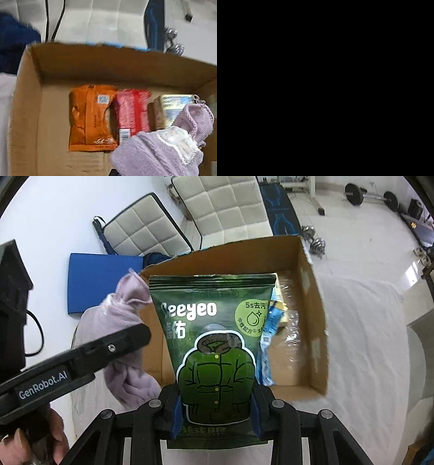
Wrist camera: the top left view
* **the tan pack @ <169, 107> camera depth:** 32.0cm
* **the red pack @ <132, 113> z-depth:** 34.2cm
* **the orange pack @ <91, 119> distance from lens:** 32.9cm
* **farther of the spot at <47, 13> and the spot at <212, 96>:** The spot at <47, 13>
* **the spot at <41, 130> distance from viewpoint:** 32.6cm
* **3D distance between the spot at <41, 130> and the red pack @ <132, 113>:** 17.5cm
